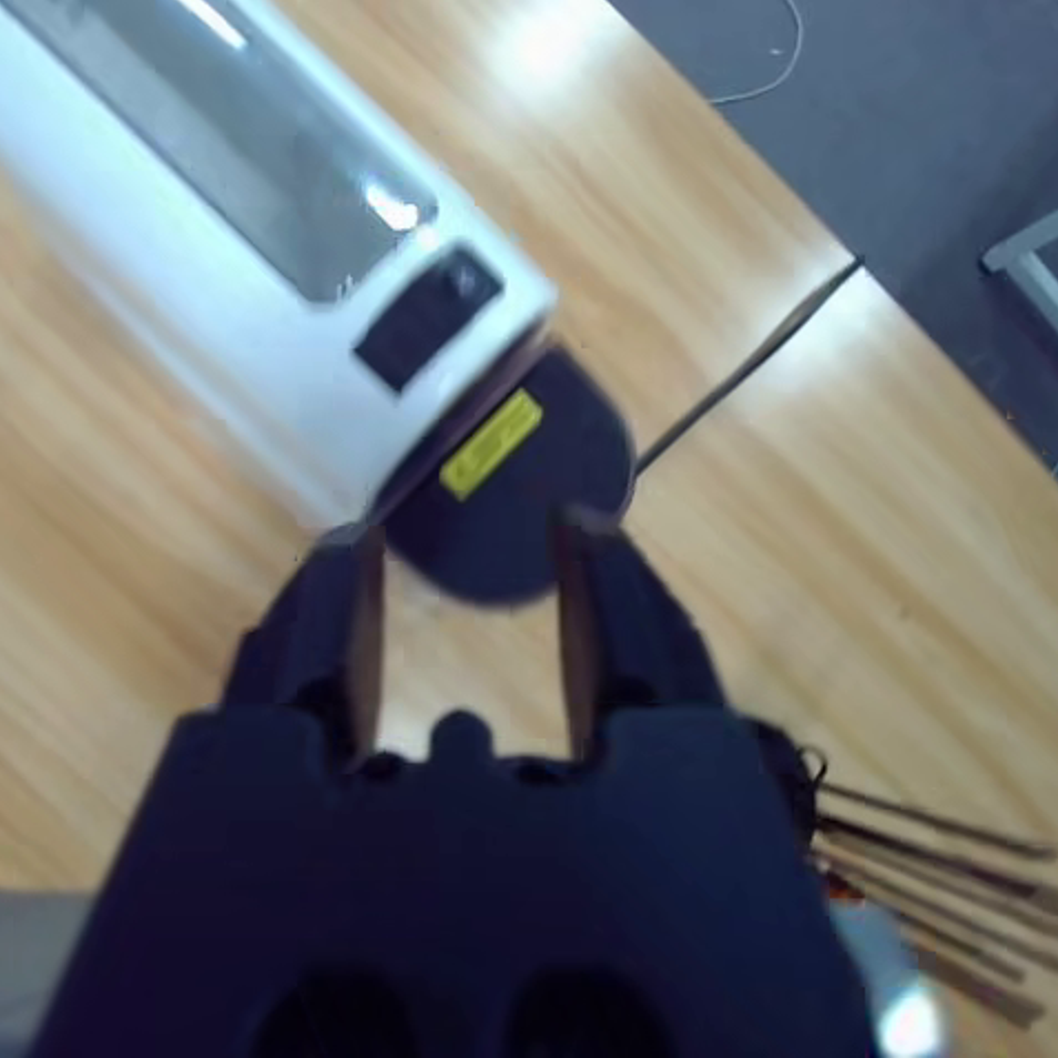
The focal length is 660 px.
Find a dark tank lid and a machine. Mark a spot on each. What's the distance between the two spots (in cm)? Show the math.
Dark tank lid: pixel (506, 469), depth ≈ 24.3 cm
Machine: pixel (218, 216), depth ≈ 18.8 cm
Gap across the image ≈ 10.8 cm
Depth gap = 24.3 - 18.8 = 5.5 cm
Total distance = sqrt(gap across the image^2 + depth gap^2) = sqrt(10.8^2 + 5.5^2) = 12.1 cm
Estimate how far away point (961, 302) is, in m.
1.43
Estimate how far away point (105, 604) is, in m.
0.37
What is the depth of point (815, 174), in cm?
140.1
